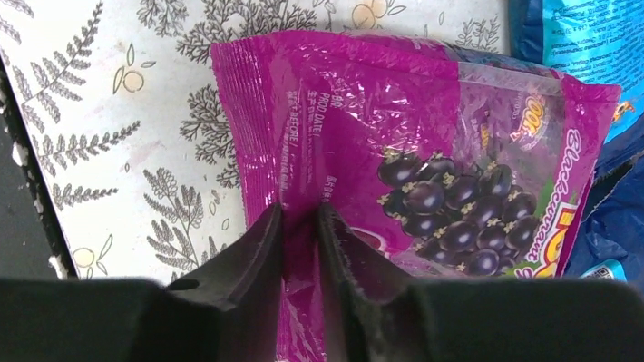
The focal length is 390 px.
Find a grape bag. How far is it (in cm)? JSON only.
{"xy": [443, 144], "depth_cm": 13.5}
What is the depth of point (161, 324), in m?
0.033
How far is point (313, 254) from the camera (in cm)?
13.2
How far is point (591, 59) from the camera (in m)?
0.191
